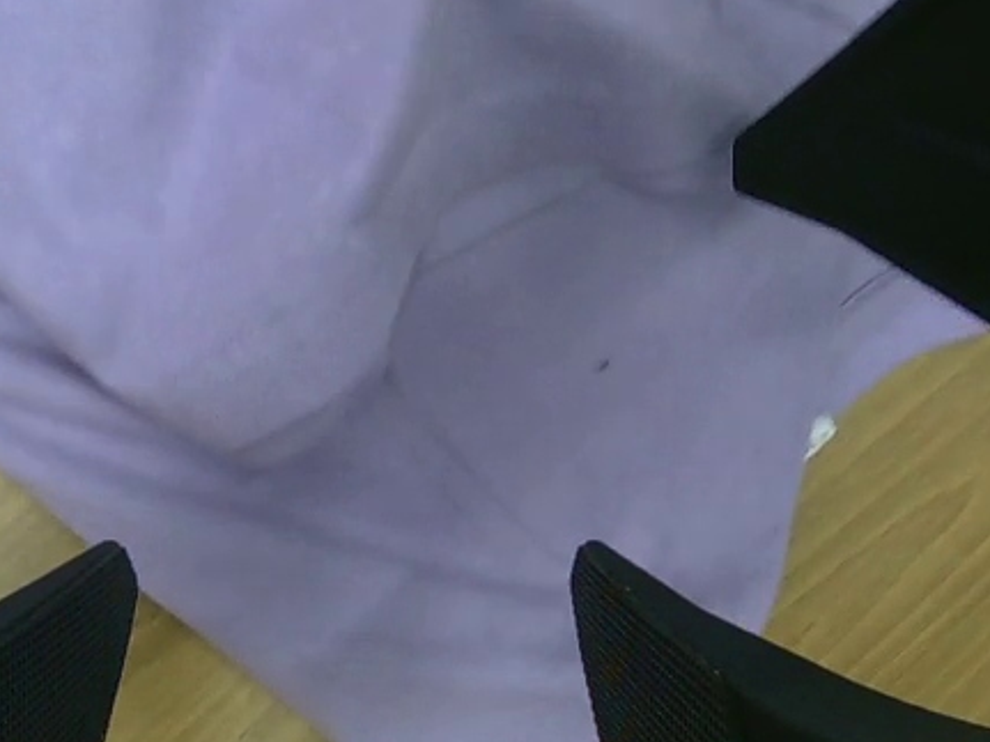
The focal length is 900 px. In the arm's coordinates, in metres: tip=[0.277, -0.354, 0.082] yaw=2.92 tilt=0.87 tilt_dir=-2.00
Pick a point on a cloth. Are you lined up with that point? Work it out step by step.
Cloth: at (223, 272)
Spot straight below the gripper: (291, 506)
Gap right in the picture ≈ -0.016 m
Gap up in the picture ≈ 0.055 m
Picture right, in the arm's axes = (cos(yaw), sin(yaw)) = (cos(2.92), sin(2.92)) = (-0.976, 0.220)
Picture up, in the arm's axes = (-sin(yaw), cos(yaw)) = (-0.220, -0.976)
Move = gap right × picture right + gap up × picture up = -0.016 × (-0.976, 0.220) + 0.055 × (-0.220, -0.976) = (0.004, -0.057) m
Target = tip + move = (0.277, -0.354) + (0.004, -0.057) = (0.281, -0.411) m
Length of the move = √(0.004² + (-0.057)²) = 0.057 m
Lined up (within 0.02 m)? 0.057 ≥ 0.02, so no
